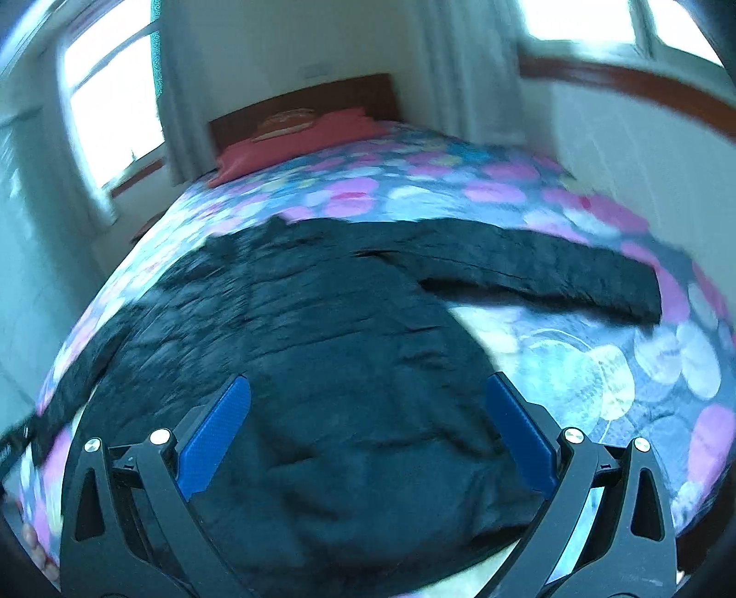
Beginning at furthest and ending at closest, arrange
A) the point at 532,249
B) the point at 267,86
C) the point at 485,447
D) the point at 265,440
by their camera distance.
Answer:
1. the point at 267,86
2. the point at 532,249
3. the point at 265,440
4. the point at 485,447

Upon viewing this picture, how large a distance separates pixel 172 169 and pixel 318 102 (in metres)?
1.05

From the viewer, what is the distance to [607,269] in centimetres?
27.6

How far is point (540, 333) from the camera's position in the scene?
0.865 feet

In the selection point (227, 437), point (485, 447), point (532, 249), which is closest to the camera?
point (227, 437)

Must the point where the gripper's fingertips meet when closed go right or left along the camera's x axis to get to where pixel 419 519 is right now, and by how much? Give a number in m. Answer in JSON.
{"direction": "right", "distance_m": 0.031}

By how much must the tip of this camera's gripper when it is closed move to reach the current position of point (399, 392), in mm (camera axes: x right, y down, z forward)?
(23, 42, 96)

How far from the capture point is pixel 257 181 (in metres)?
1.00

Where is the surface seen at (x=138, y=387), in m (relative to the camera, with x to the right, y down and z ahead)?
(-0.300, 0.117, 0.262)

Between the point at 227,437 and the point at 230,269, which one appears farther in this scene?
the point at 230,269

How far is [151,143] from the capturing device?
1413mm

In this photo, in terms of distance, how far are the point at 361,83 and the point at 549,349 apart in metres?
1.84

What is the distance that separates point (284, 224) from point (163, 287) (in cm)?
27.6

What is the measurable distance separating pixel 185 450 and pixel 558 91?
2.893 ft

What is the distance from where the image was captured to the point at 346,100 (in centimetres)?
146.4

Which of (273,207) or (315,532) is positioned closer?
(315,532)

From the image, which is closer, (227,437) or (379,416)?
(227,437)

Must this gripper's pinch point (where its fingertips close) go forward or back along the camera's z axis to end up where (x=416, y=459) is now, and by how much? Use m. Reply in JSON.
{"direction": "forward", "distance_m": 0.050}

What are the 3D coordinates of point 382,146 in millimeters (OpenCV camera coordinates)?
(48, -603, 1012)

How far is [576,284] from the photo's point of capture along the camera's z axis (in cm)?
27.1

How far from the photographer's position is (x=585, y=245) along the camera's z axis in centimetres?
31.5

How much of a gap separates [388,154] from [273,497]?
0.98 m

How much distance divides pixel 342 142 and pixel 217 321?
3.868 ft

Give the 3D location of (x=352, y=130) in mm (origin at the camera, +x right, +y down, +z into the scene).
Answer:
(-87, -844, 1250)

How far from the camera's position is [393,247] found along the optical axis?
38.2 centimetres

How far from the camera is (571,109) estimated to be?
44.8 centimetres

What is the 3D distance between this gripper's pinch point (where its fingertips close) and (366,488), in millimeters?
103
